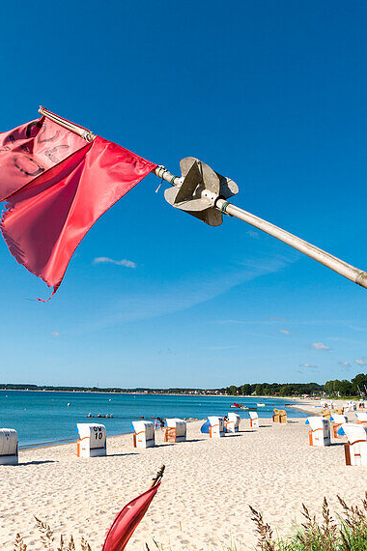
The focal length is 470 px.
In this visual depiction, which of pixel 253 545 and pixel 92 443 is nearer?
pixel 253 545

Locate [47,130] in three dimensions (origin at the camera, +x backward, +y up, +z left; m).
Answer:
(-3.06, 0.91, 0.87)

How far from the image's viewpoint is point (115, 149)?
279 centimetres

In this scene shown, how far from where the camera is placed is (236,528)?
7473 millimetres

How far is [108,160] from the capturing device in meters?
2.78

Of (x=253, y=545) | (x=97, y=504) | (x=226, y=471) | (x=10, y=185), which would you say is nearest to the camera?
(x=10, y=185)

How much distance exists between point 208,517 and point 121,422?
43.7 metres

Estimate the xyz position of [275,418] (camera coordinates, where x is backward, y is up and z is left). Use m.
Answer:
(-40.42, -12.66, -8.05)

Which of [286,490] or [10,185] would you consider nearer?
[10,185]

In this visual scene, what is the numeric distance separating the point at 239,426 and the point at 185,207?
3313 cm

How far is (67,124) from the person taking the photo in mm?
2952

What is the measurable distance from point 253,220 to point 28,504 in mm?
9337

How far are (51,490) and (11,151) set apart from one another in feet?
32.6

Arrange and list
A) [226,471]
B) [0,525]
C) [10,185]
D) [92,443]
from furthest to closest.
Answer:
1. [92,443]
2. [226,471]
3. [0,525]
4. [10,185]

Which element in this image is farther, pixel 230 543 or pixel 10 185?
pixel 230 543

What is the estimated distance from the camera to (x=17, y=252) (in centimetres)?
274

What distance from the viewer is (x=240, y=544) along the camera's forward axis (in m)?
6.43

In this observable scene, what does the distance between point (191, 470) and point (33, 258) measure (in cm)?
1227

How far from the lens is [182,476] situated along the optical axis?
12.4 metres

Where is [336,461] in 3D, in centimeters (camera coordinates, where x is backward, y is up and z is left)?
(-1484, -608, -495)

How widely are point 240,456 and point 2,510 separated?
9936mm

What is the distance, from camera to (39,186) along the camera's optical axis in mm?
2861

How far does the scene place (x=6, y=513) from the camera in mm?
8404
